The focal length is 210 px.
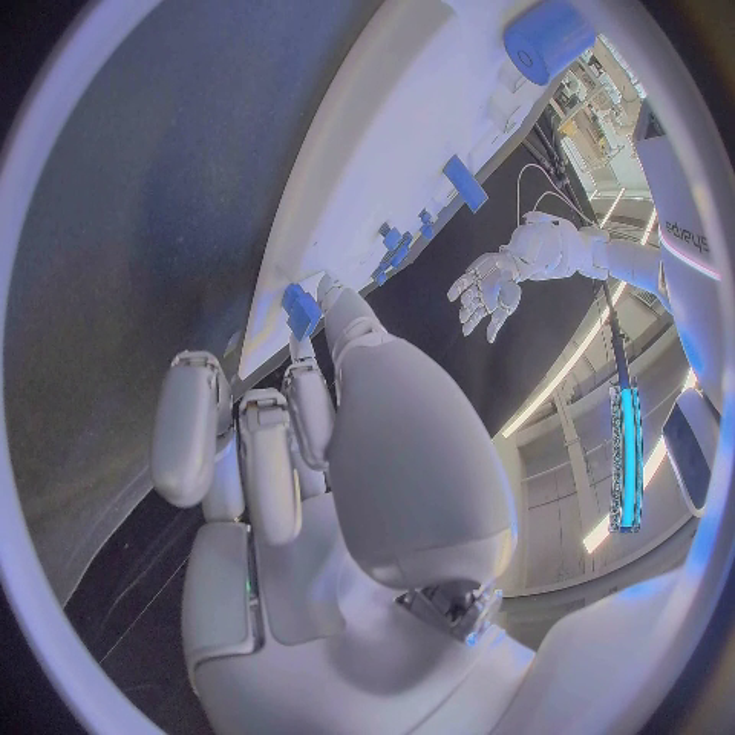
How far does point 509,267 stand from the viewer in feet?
0.978

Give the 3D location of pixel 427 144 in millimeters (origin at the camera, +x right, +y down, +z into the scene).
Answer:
(32, -86, 74)

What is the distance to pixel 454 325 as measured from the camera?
1055 mm

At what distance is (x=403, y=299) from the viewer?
3.457ft

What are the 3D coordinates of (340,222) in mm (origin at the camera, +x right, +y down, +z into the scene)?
(-9, -52, 83)

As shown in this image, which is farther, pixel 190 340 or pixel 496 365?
pixel 496 365

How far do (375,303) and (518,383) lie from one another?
3.279ft

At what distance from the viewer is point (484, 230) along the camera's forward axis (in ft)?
2.214

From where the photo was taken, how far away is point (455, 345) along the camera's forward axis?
1.096 meters

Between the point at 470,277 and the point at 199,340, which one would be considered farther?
the point at 470,277

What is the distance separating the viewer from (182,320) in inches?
2.61

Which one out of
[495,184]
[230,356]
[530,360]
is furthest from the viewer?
[530,360]

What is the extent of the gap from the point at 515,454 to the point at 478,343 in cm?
216.8

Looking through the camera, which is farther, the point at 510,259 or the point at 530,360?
the point at 530,360

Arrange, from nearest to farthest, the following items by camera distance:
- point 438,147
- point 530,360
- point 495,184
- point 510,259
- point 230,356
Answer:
point 438,147, point 230,356, point 510,259, point 495,184, point 530,360

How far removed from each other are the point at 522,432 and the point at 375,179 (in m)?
3.355

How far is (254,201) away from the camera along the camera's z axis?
0.188 ft

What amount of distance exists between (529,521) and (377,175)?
359.4 centimetres

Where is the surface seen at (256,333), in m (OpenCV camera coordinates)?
(-0.073, -0.019, 0.134)

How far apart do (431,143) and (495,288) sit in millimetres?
314

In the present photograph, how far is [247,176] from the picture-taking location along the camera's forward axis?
47mm

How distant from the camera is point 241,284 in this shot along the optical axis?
0.281ft

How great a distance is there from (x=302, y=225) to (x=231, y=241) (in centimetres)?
2.8
